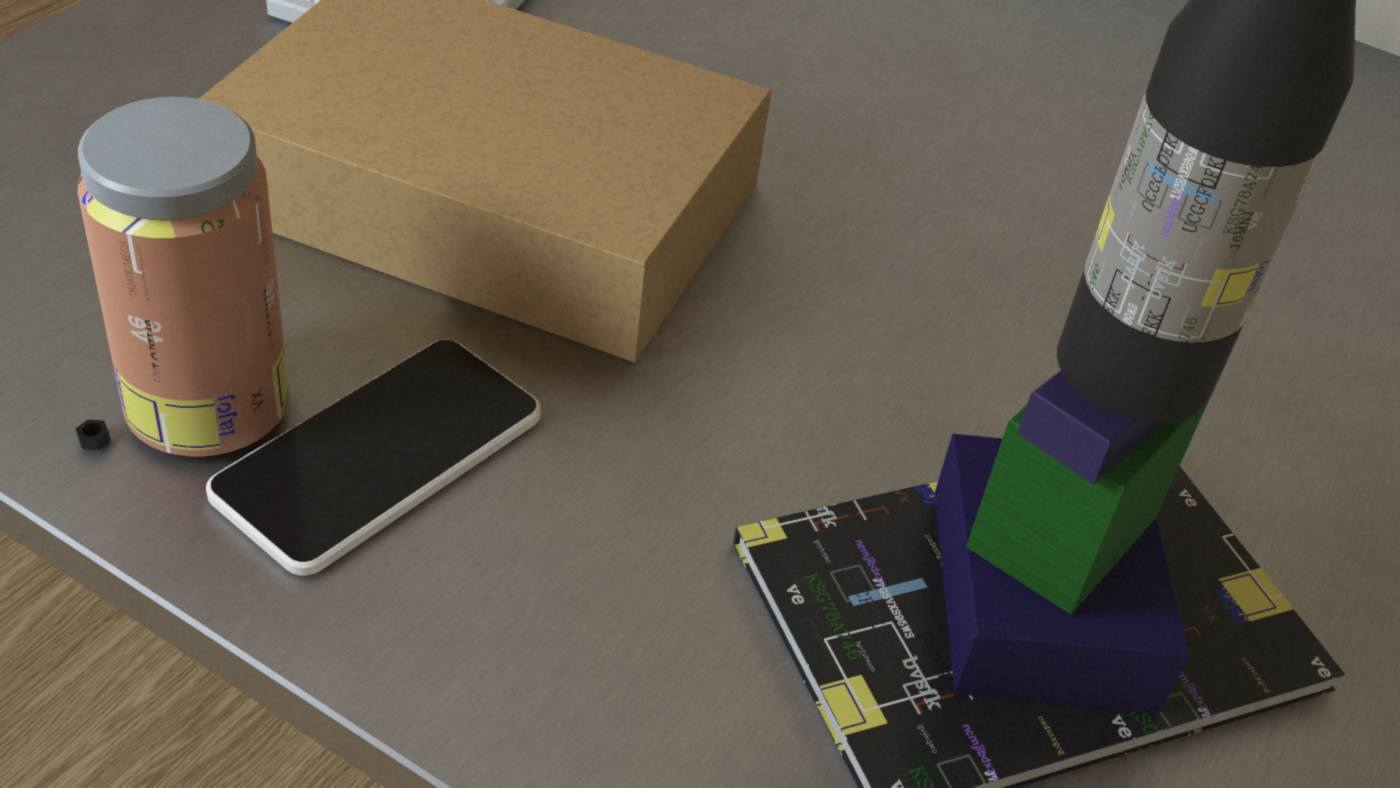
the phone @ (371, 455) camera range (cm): 73
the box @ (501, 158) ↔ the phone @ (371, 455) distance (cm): 18
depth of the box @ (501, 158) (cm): 81
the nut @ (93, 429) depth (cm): 73
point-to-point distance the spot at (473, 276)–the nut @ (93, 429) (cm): 20
